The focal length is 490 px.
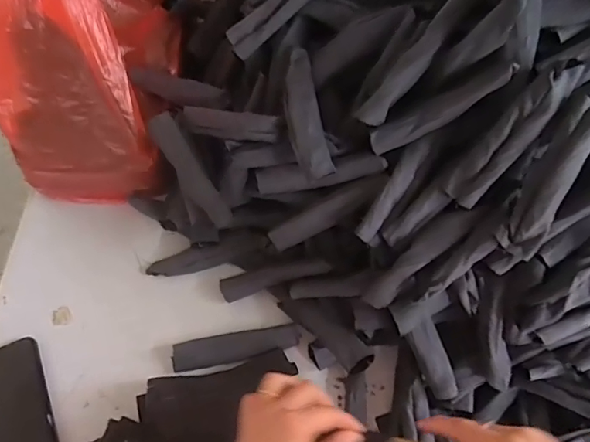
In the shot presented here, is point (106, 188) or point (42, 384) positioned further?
point (106, 188)

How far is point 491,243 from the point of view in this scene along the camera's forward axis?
0.47m

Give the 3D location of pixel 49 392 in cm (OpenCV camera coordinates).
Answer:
(-29.1, 20.3, 58.0)

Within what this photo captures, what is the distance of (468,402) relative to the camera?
0.54 m

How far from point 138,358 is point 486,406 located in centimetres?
40.5

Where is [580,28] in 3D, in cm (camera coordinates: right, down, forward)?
(25.2, -17.0, 43.8)

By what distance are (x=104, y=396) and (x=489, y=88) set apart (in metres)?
0.53

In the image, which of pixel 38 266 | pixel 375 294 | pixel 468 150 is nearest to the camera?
pixel 468 150

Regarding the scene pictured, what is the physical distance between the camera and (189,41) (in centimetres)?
65.5

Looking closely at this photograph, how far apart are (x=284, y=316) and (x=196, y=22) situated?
0.41m

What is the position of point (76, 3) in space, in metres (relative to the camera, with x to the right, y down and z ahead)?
(-0.214, -0.214, 0.482)

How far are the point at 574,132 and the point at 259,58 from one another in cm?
33.6

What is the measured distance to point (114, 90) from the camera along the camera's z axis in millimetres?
532

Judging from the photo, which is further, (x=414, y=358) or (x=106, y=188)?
(x=106, y=188)

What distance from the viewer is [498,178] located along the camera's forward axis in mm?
458

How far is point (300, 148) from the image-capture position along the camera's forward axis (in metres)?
0.51

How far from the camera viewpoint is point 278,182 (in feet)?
1.83

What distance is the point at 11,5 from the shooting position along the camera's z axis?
501 millimetres

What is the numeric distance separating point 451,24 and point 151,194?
428mm

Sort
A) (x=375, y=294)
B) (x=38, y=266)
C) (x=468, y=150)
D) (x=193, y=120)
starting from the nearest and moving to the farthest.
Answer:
(x=468, y=150) < (x=375, y=294) < (x=193, y=120) < (x=38, y=266)

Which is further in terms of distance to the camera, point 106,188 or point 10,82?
point 106,188

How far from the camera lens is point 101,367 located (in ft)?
1.95

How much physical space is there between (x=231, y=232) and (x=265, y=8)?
270 mm
